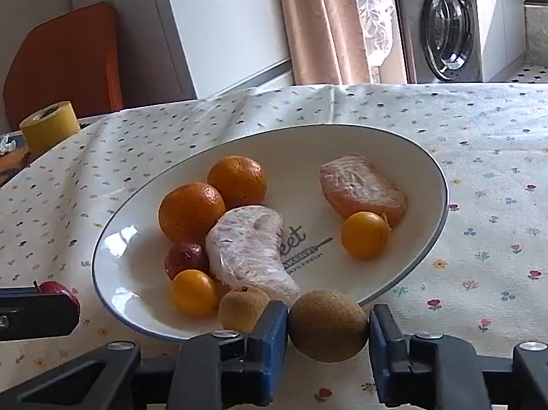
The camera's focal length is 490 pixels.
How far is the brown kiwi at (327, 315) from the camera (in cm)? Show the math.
Physical span: about 2.0 cm
Endpoints: (327, 291), (327, 361)
Apparent span = 361 - 291 = 70 px
Depth = focal length * physical span / apparent span = 490 * 2.0 / 70 = 14.0 cm
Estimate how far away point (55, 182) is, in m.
0.469
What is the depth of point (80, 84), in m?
1.092
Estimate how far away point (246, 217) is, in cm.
29.8
